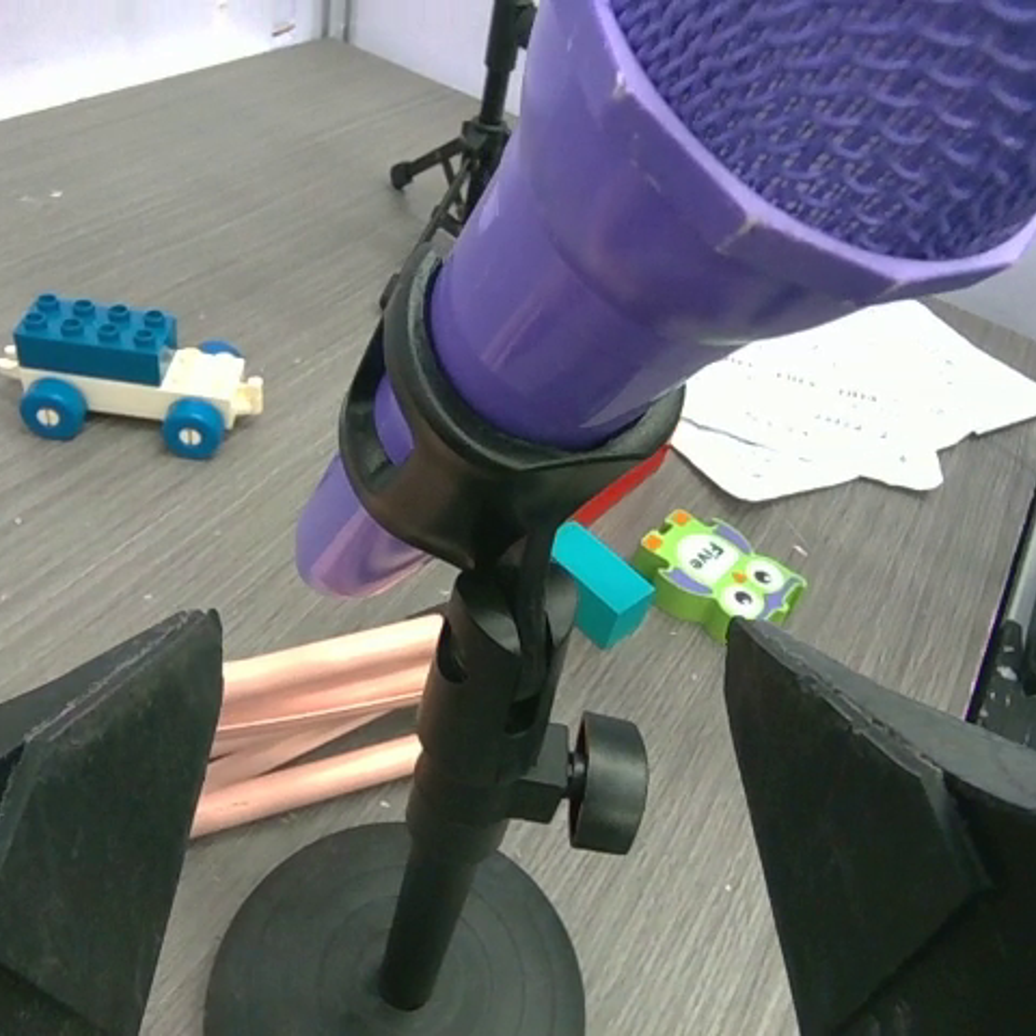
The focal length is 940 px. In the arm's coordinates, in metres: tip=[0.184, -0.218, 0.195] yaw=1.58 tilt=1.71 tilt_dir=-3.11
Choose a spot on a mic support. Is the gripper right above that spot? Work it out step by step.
Mic support: pixel (396, 937)
Spot straight below the gripper: (471, 635)
Gap right in the image ~ -0.001 m
Gap up in the image ~ 0.007 m, ignoring height (the point only appears below the landing spot because of the viewpoint)
Image right, in the arm's axes = (cos(yaw), sin(yaw)) = (cos(1.58), sin(1.58)) = (-0.009, 1.000)
Image up, in the arm's axes = (-sin(yaw), cos(yaw)) = (-1.000, -0.009)
Move = gap right * image right + gap up * image up = -0.001 * (-0.009, 1.000) + 0.007 * (-1.000, -0.009) = (-0.007, -0.001) m
New position = tip + move = (0.184, -0.218) + (-0.007, -0.001) = (0.177, -0.219) m
Distance to move = sqrt((-0.007)**2 + (-0.001)**2) = 0.007 m
Lined up (within 0.02 m)? 0.007 < 0.02, so yes
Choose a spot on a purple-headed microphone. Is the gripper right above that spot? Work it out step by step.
Purple-headed microphone: pixel (788, 162)
Spot straight below the gripper: (471, 635)
Gap right in the image ~ 0.013 m
Gap up in the image ~ -0.024 m, ignoring height (the point only appears above the landing spot because of the viewpoint)
Image right, in the arm's axes = (cos(yaw), sin(yaw)) = (cos(1.58), sin(1.58)) = (-0.009, 1.000)
Image up, in the arm's axes = (-sin(yaw), cos(yaw)) = (-1.000, -0.009)
Move = gap right * image right + gap up * image up = 0.013 * (-0.009, 1.000) + (-0.024) * (-1.000, -0.009) = (0.024, 0.013) m
New position = tip + move = (0.184, -0.218) + (0.024, 0.013) = (0.208, -0.205) m
Distance to move = sqrt(0.024**2 + 0.013**2) = 0.027 m
Lined up (within 0.02 m)? 0.027 >= 0.02, so no
